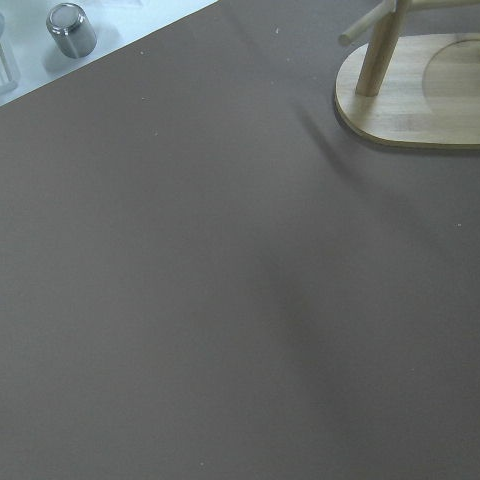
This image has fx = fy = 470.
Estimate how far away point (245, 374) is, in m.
0.431
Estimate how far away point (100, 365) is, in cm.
44.6
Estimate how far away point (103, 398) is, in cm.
43.6
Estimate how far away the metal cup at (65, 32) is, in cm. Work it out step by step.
True span ≈ 5.6 cm
Endpoints: (53, 39), (89, 21)
Span in pixels = √((89 − 53)² + (39 − 21)²) = 40 px
Depth = focal length × true span / span in pixels = 470 × 5.6 / 40 = 65.8 cm
